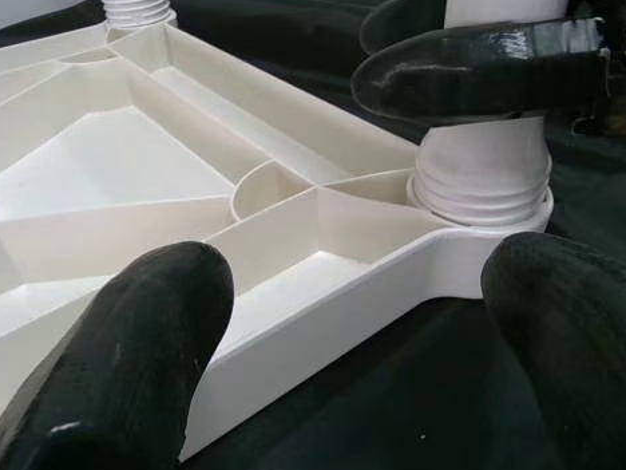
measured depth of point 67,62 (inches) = 11.1
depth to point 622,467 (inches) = 2.4
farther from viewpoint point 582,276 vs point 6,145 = point 6,145
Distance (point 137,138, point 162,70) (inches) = 3.2
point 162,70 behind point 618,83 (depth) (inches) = 7.6
